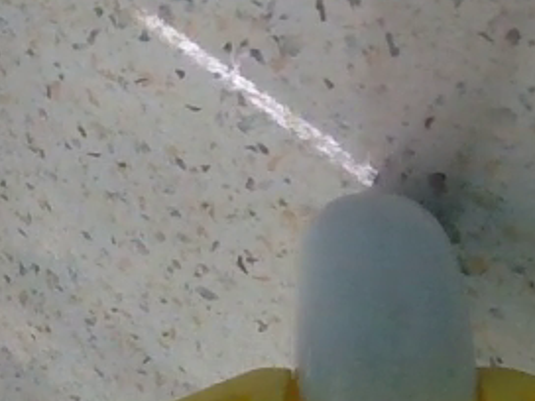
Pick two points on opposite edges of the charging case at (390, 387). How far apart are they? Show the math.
True size ≈ 2.0 cm
Edges: (299, 387), (476, 387)
Size in the image = 476 - 299 = 177 px
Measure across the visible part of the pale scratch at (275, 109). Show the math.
True size ≈ 4.8 cm
Edges: (139, 10), (372, 180)
Size in the image = √((372 - 139)² + (180 - 10)²) = 288 px
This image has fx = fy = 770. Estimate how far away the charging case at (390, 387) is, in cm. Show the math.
Depth = focal length · true size / size in the image = 770 · 2.0 / 177 = 8.7 cm
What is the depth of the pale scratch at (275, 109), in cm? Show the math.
Depth = focal length · true size / size in the image = 770 · 4.8 / 288 = 12.8 cm
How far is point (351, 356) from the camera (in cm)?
8.3
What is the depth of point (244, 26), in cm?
11.9
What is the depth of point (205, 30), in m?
0.12
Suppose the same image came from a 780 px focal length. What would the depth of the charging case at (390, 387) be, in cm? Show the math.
Depth = focal length · true size / size in the image = 780 · 2.0 / 177 = 8.8 cm
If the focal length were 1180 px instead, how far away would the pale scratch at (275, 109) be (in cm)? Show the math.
Depth = focal length · true size / size in the image = 1180 · 4.8 / 288 = 19.7 cm
